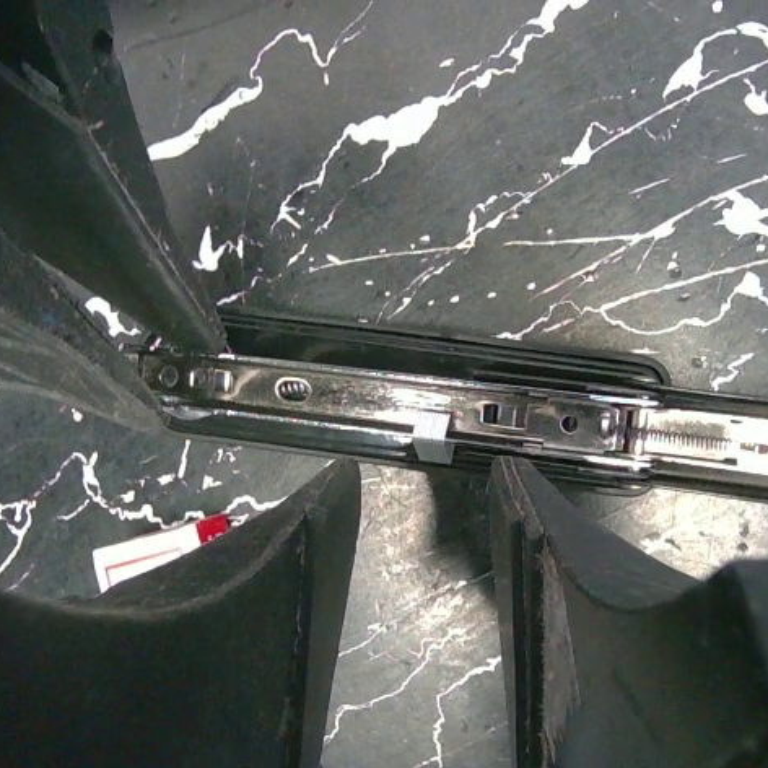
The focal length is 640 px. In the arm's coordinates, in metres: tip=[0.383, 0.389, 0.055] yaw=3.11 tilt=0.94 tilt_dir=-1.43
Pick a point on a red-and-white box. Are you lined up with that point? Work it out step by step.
Red-and-white box: at (135, 557)
Going straight down, the gripper lands at: (447, 462)
Gap right in the image ≈ -0.091 m
Gap up in the image ≈ -0.029 m
Image right, in the arm's axes = (cos(yaw), sin(yaw)) = (cos(3.11), sin(3.11)) = (-1.000, 0.032)
Image up, in the arm's axes = (-sin(yaw), cos(yaw)) = (-0.032, -1.000)
Move = gap right · image right + gap up · image up = -0.091 · (-1.000, 0.032) + (-0.029) · (-0.032, -1.000) = (0.092, 0.026) m
Target = tip + move = (0.383, 0.389) + (0.092, 0.026) = (0.475, 0.415) m
Length of the move = √(0.092² + 0.026²) = 0.096 m
Lined up (within 0.02 m)? 0.096 ≥ 0.02, so no
